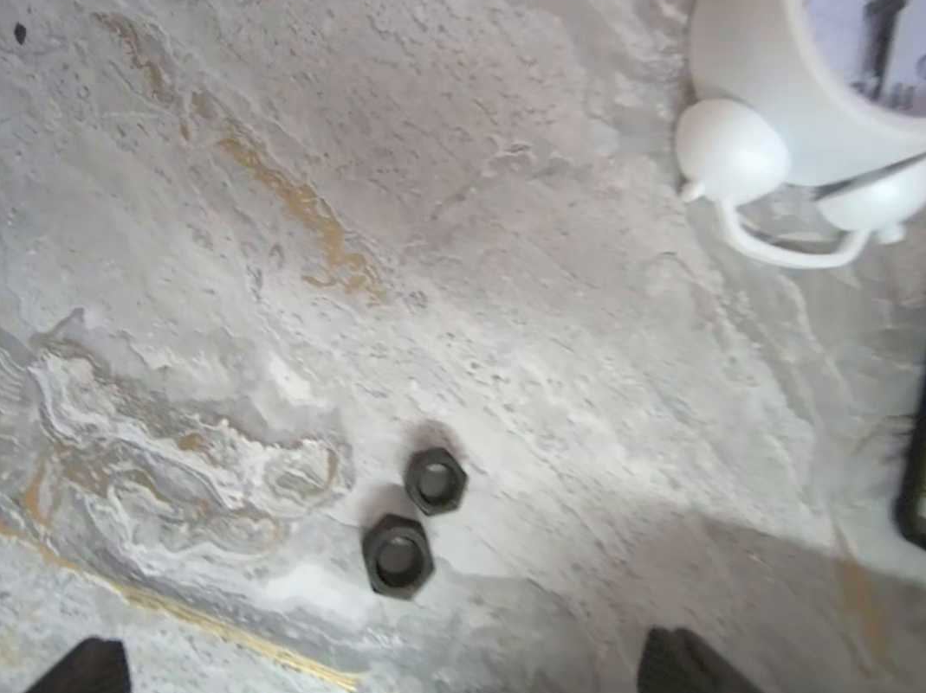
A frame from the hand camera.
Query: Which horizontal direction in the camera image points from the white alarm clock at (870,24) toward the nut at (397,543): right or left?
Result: left
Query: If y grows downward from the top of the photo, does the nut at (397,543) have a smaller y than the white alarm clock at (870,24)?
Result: no
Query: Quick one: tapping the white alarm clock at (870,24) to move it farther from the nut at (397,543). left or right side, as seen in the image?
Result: left
